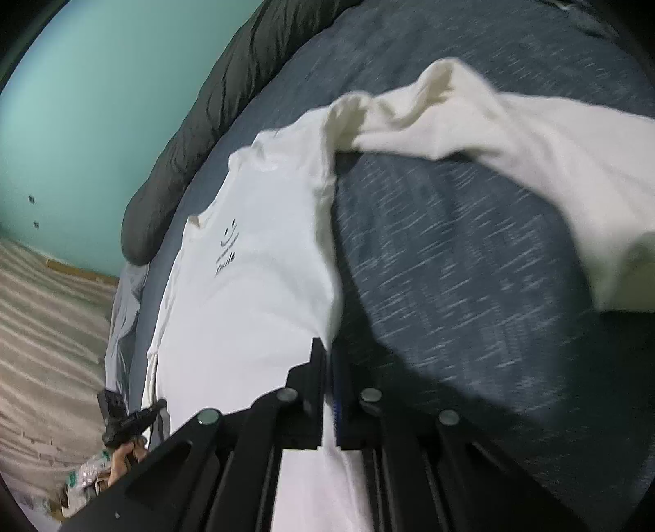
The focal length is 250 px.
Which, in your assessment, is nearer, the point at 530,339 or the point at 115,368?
the point at 530,339

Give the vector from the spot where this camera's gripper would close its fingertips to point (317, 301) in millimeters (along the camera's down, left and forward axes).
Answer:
(-23, 5, 18)

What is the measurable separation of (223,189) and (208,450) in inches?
17.35

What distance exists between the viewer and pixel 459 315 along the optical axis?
10.7cm

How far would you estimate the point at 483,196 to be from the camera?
4.38 inches

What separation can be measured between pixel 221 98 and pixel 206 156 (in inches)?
8.80

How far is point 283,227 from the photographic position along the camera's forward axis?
0.660 ft

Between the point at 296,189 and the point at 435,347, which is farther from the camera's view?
the point at 296,189

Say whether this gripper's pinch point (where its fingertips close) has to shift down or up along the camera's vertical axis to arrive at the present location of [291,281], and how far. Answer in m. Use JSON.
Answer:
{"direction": "up", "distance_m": 0.034}

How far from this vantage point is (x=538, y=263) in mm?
82

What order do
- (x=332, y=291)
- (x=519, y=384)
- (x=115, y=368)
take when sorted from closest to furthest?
(x=519, y=384) → (x=332, y=291) → (x=115, y=368)

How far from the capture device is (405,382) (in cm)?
11.4

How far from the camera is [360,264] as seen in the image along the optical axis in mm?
153

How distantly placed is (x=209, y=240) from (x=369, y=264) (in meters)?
0.299

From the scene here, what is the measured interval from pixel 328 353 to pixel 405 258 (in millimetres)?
67

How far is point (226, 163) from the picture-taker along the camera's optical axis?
533 millimetres

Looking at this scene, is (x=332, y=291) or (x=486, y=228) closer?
(x=486, y=228)

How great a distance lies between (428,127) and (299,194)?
0.378 ft

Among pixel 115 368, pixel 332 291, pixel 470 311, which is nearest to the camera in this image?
pixel 470 311

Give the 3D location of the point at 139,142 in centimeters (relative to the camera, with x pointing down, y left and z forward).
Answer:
(-65.4, 88.1, 83.1)

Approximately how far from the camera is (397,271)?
0.137 m

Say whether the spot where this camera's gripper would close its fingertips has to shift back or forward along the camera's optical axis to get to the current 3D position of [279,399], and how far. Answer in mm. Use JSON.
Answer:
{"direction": "back", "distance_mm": 51}

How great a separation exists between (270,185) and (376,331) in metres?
0.192

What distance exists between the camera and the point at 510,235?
0.096m

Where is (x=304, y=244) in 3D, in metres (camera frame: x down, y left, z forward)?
(-0.024, 0.012, 0.171)

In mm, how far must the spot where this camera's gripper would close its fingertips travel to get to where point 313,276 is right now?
47

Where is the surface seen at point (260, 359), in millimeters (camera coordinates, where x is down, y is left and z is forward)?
(61, 47, 179)
